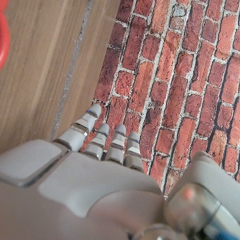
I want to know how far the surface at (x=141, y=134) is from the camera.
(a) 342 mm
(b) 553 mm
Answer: b
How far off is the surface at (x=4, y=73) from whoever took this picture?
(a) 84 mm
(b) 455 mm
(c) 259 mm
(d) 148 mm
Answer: d
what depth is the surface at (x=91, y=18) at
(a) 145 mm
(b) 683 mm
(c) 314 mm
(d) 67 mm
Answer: c
